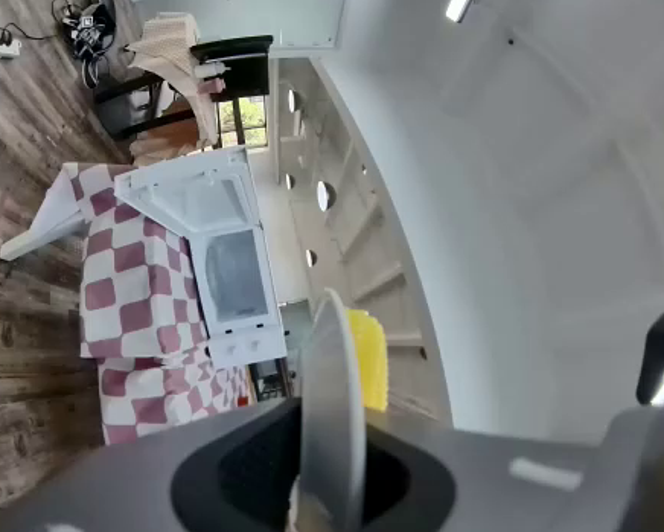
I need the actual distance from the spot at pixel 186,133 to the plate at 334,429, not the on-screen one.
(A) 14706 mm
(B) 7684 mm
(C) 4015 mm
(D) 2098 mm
(D)
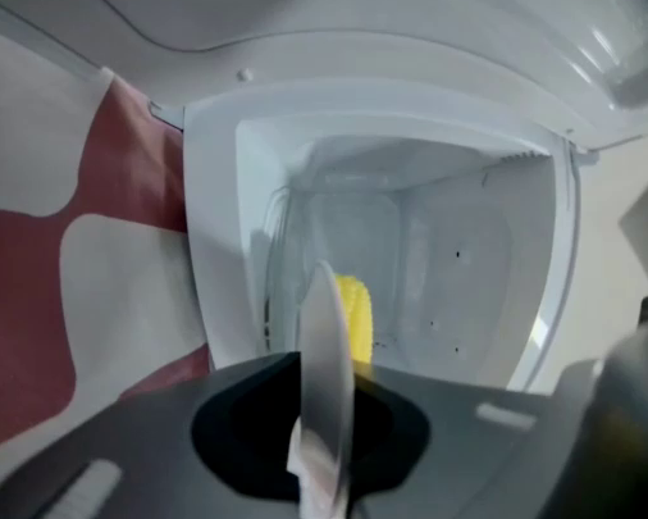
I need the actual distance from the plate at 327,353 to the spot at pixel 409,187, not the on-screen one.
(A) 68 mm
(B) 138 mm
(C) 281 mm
(C)
